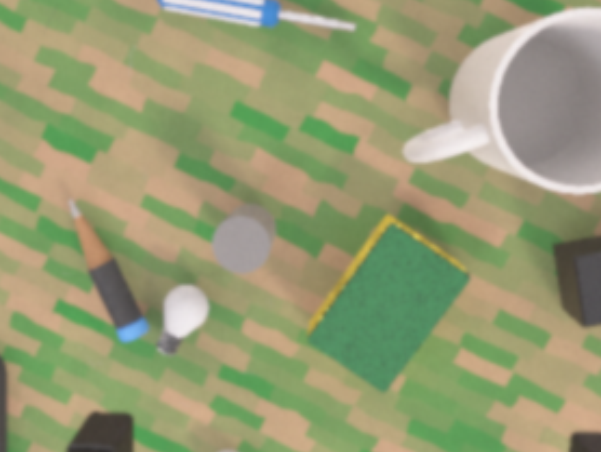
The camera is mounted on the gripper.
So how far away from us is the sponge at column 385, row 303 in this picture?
Roughly 42.6 centimetres.
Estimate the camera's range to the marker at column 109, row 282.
It's about 44.6 centimetres away.
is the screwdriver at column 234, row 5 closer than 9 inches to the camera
No.
